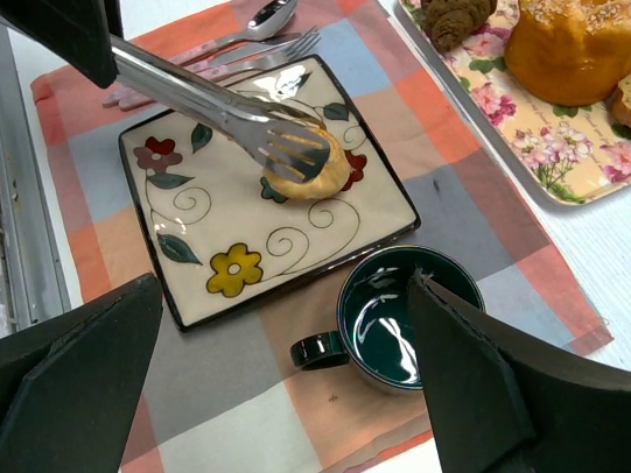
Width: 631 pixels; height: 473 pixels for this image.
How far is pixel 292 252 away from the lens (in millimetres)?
373

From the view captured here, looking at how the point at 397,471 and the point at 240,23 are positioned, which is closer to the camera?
the point at 397,471

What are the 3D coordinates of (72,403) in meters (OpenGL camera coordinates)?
(-0.049, -0.034, -0.090)

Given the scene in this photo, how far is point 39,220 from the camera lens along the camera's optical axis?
16.50 inches

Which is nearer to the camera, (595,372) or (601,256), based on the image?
(595,372)

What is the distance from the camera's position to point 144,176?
0.410m

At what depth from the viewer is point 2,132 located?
0.465 m

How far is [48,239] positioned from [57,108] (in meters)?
0.149

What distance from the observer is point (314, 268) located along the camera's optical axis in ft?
1.189

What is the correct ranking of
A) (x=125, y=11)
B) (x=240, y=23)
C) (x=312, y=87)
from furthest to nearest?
(x=125, y=11) > (x=240, y=23) > (x=312, y=87)

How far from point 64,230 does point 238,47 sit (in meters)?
0.254

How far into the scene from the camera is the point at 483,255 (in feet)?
1.211

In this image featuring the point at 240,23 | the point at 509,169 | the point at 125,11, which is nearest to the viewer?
the point at 509,169

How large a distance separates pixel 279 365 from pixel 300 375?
0.71 inches

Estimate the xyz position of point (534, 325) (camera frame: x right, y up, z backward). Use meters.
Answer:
(0.164, -0.067, -0.344)

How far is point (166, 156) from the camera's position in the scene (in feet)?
1.383

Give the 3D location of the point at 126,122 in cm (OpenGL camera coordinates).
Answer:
(-19.0, 11.4, -45.3)

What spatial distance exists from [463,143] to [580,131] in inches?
4.10

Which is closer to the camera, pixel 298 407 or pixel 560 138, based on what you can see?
pixel 298 407

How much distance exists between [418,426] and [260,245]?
18.2cm

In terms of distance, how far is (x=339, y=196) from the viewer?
1.287ft

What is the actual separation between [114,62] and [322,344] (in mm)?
232

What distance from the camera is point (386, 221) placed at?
14.69 inches
